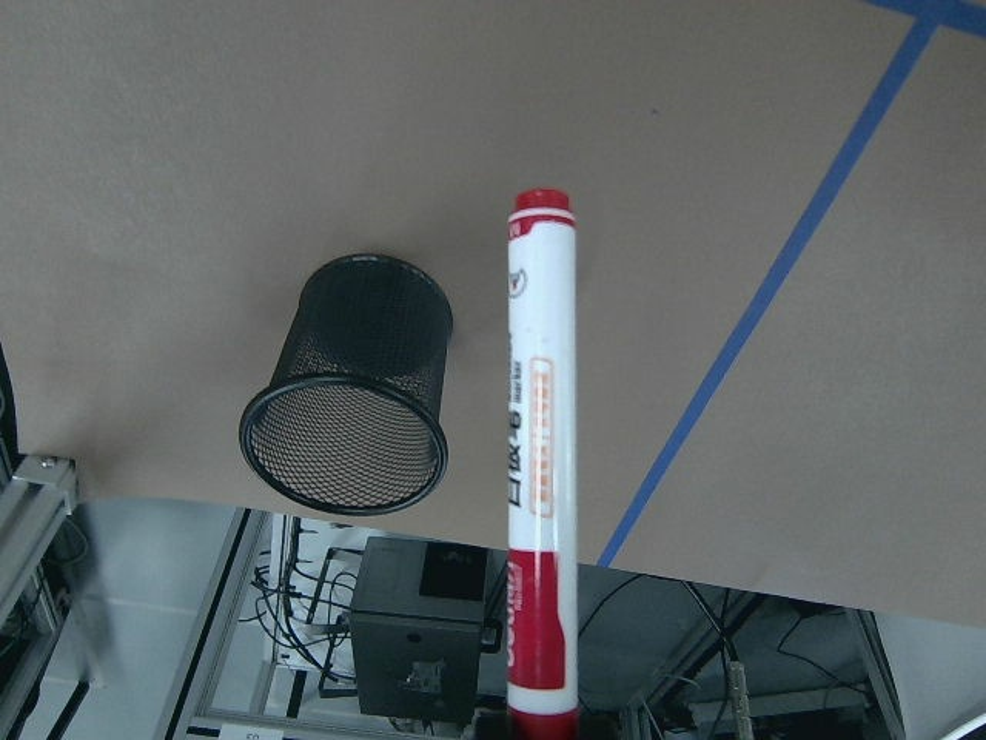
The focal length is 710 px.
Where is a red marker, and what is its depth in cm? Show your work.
Pixel: (543, 605)
Opposite edges: (509, 464), (575, 464)
Apparent size = 575 - 509 = 66 px
Physical size ≈ 1.3 cm
Depth = focal length * physical size / apparent size = 710 * 1.3 / 66 = 14.0 cm
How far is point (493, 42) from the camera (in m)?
0.30
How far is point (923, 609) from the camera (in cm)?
56.8
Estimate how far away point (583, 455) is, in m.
0.46
